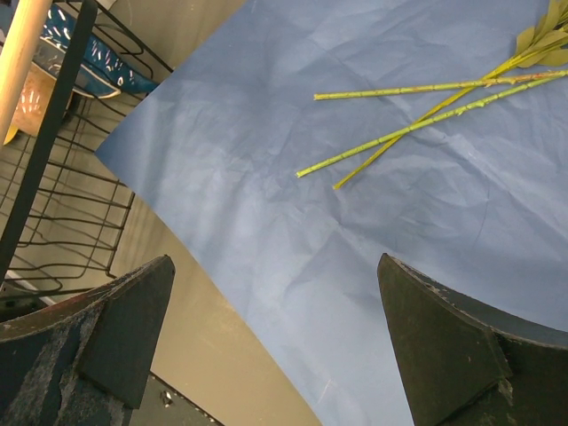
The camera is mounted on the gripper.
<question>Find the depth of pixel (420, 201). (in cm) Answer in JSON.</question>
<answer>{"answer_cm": 32.2}</answer>
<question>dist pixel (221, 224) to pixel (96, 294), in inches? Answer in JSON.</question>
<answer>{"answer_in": 12.0}</answer>
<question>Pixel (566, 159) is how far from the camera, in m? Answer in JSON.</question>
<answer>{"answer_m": 0.280}</answer>
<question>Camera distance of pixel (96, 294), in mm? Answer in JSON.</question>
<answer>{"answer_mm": 98}</answer>
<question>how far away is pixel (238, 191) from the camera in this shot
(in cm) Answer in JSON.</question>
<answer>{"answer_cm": 40.0}</answer>
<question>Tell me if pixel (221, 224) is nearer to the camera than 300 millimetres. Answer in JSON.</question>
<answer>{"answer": false}</answer>
